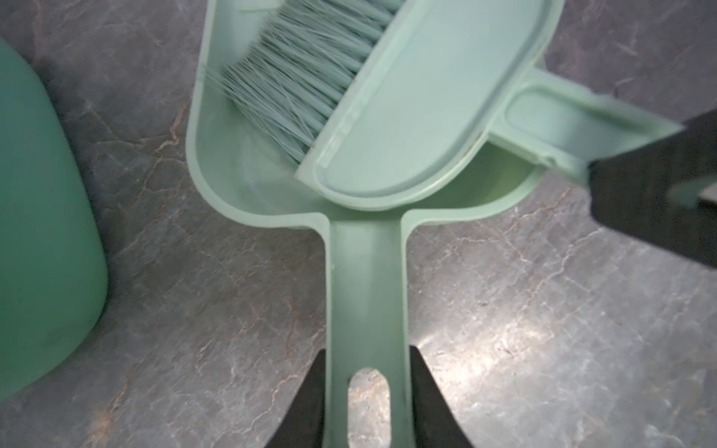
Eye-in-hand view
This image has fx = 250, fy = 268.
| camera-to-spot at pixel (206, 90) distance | 11.5cm |
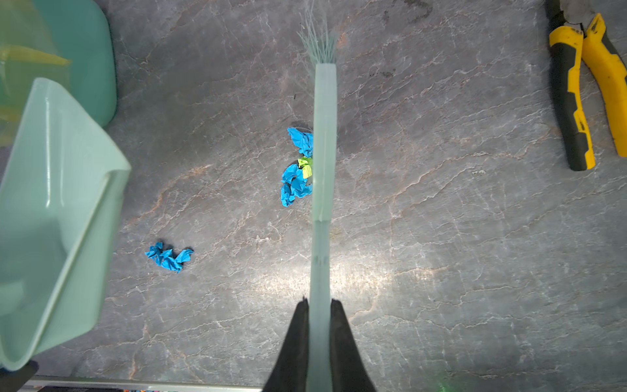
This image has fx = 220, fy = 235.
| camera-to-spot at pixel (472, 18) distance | 22.4cm |
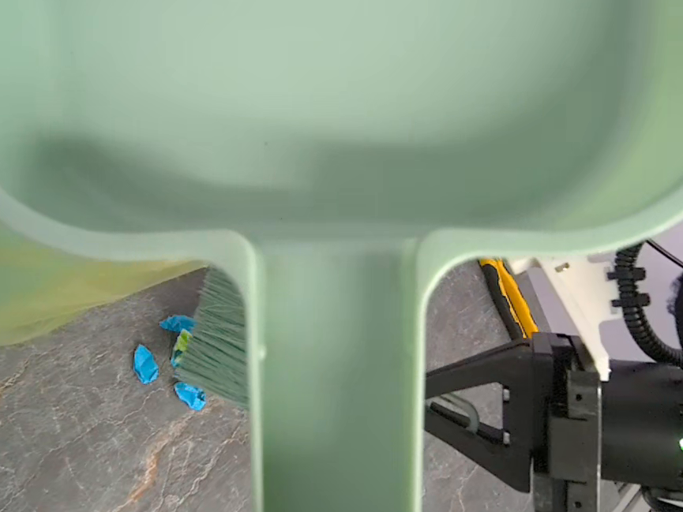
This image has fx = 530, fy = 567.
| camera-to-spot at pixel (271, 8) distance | 11.3cm |
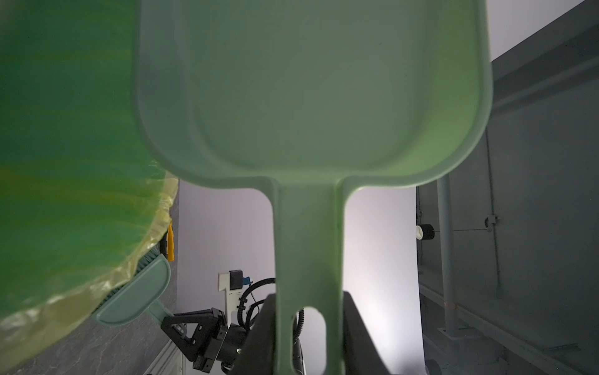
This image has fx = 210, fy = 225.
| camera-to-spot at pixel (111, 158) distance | 11.8cm |
